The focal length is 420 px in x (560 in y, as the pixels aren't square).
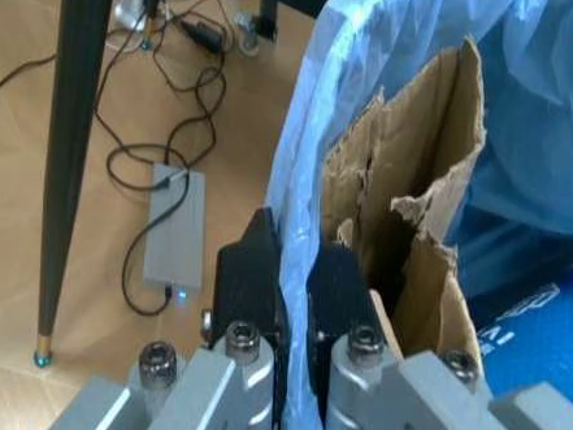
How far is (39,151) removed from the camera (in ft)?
3.213

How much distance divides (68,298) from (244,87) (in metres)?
0.748

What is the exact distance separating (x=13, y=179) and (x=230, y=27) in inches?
31.74

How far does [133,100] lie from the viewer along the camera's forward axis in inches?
45.89

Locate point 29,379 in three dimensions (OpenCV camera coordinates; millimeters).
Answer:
(-500, 240, 762)

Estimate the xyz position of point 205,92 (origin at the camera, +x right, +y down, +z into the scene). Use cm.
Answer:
(-25.0, -28.0, 129.0)

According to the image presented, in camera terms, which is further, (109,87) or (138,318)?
(109,87)

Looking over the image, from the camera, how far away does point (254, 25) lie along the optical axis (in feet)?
4.490

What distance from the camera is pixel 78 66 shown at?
42.4 centimetres

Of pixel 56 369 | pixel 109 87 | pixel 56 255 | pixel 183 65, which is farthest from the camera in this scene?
pixel 183 65

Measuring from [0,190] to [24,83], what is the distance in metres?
0.266

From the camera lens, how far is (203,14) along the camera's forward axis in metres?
1.432

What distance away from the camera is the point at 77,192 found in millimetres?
537

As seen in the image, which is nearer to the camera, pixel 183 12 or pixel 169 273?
pixel 169 273

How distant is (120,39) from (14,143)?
411 mm

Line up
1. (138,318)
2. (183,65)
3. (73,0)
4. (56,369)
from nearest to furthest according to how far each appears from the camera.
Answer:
(73,0)
(56,369)
(138,318)
(183,65)

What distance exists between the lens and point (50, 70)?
109.7 cm

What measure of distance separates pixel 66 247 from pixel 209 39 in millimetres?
911

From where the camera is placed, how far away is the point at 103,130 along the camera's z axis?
1.079 m

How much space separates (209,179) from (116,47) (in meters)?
0.431

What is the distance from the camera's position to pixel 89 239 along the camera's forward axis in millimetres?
935

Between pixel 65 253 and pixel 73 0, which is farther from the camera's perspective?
pixel 65 253

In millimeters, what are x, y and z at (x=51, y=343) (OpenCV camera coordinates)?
(-479, 197, 806)
